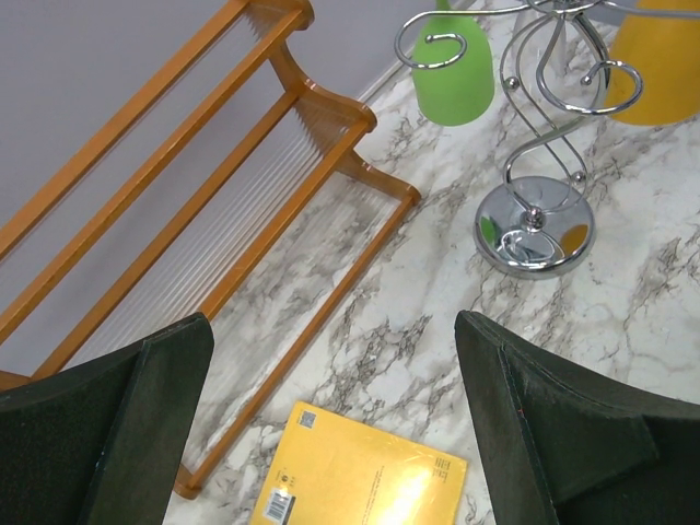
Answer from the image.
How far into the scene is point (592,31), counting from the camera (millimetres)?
306mm
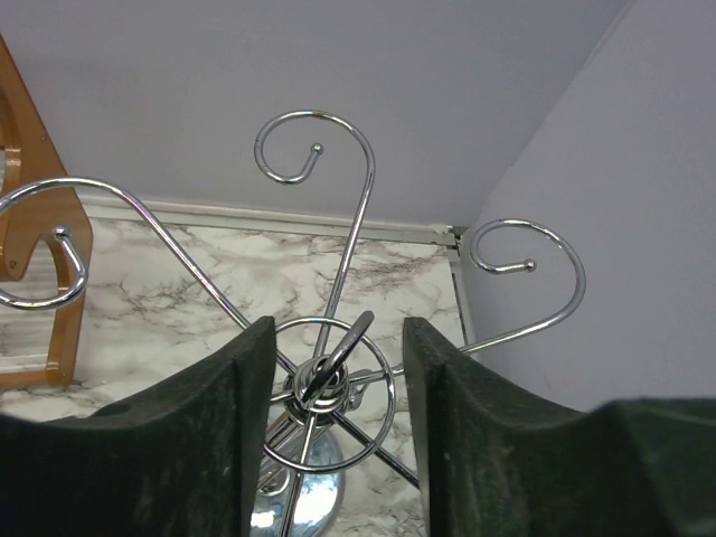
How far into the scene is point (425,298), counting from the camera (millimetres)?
574mm
